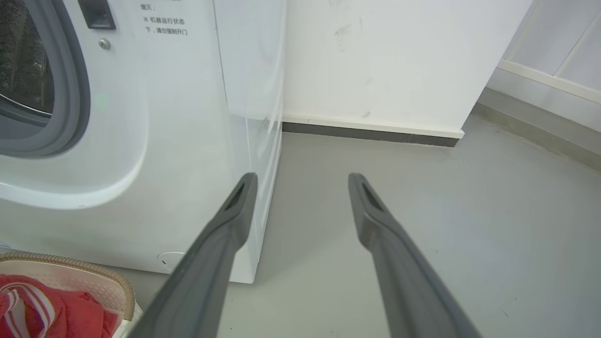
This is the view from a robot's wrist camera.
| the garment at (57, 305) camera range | 32.6 centimeters |
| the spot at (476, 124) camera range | 104.3 centimeters |
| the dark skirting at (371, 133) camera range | 87.9 centimeters |
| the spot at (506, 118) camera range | 102.6 centimeters |
